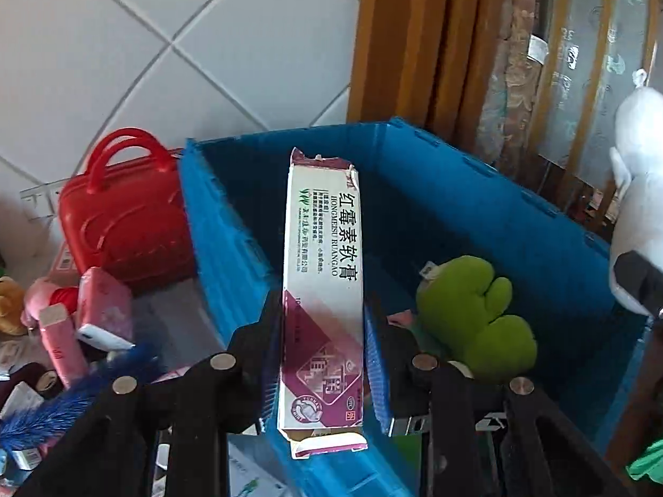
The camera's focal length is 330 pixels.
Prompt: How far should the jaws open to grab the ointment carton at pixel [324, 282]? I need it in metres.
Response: Maybe 0.027 metres.

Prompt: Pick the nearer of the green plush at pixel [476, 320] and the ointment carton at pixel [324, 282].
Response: The ointment carton is closer.

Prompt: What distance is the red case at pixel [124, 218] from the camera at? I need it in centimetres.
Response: Around 46.1 centimetres.

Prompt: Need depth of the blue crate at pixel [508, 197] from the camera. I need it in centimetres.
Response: 41.6 centimetres from the camera.

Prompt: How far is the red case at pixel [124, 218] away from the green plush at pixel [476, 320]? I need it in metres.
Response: Best guess: 0.541 metres.

